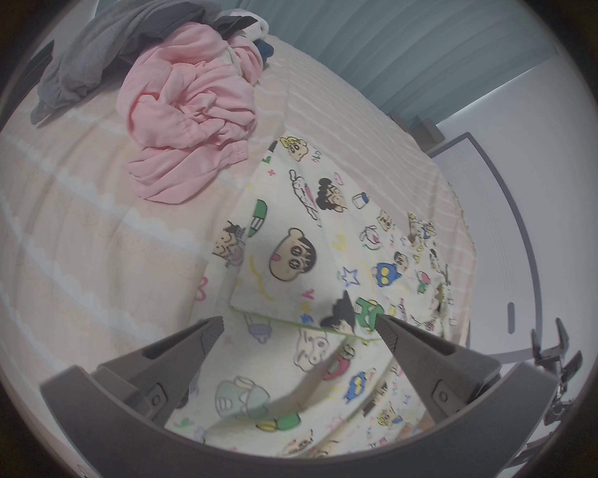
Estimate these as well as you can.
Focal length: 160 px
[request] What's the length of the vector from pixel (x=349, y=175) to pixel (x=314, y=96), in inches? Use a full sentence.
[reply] Measured point to point, pixel (x=349, y=175) and pixel (x=314, y=96) are 10.5 in apart.
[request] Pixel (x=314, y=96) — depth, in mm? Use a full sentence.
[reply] In this image, the depth of pixel (x=314, y=96) is roughly 332 mm.
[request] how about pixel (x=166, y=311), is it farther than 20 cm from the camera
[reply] no
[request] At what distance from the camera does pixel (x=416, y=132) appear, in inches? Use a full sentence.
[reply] From the viewpoint of this photo, pixel (x=416, y=132) is 41.8 in away.
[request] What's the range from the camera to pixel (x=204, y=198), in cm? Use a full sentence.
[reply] The distance between the lens and pixel (x=204, y=198) is 13.2 cm.
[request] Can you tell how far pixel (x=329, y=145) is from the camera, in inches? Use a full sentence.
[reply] The camera is separated from pixel (x=329, y=145) by 10.7 in.
